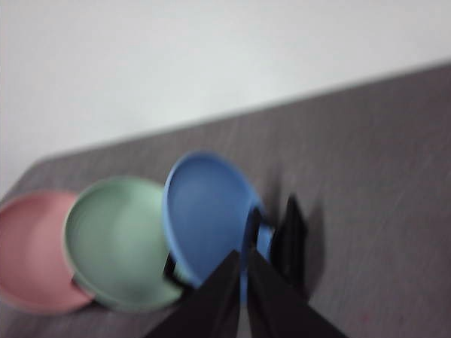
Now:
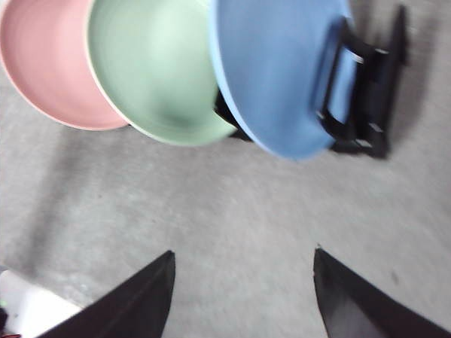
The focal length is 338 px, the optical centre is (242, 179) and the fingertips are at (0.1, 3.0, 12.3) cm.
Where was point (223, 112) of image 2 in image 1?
[172, 276]
